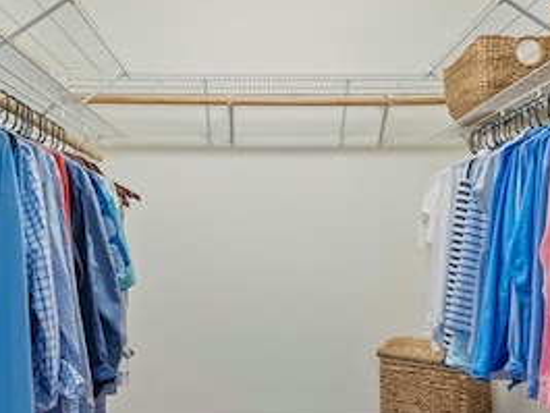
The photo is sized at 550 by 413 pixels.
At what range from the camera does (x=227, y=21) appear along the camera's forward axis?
3397 millimetres

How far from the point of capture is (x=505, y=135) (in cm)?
267

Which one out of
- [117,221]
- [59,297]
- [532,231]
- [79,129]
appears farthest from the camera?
[79,129]

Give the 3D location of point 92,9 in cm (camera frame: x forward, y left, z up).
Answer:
(338, 96, 103)

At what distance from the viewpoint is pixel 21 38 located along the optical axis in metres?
2.67

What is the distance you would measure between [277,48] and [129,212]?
45.7 inches

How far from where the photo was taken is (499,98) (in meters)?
2.36

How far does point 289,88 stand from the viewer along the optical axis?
11.0 ft

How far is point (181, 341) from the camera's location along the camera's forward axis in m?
3.30

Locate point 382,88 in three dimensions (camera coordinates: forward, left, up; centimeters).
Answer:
(338, -56, 62)

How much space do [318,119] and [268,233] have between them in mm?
658

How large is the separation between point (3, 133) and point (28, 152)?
80 mm

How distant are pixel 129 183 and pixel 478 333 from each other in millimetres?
2092

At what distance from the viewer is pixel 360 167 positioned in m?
3.37

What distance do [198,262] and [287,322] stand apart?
57 cm

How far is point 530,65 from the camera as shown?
243cm

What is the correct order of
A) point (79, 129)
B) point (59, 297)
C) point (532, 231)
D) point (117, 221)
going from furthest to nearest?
point (79, 129)
point (117, 221)
point (532, 231)
point (59, 297)

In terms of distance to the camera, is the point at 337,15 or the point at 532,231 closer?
the point at 532,231

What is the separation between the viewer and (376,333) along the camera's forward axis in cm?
334

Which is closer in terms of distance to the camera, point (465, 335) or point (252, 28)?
point (465, 335)

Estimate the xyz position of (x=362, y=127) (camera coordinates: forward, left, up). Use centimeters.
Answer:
(340, -46, 41)

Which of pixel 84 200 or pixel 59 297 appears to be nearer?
pixel 59 297

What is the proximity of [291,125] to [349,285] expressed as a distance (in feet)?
2.94
